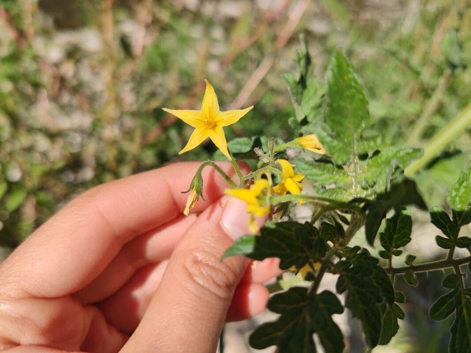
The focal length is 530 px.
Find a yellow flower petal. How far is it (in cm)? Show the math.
Position in the image: (189, 117)
Edge pixels: (162, 108), (203, 120)
Apparent size = sqrt((203 - 162)**2 + (120 - 108)**2) = 43 px
Physical size ~ 1.5 cm
Depth = focal length * physical size / apparent size = 530 * 1.5 / 43 = 18.5 cm
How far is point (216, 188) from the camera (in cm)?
22.4
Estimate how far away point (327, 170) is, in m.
0.147
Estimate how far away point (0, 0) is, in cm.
25.6
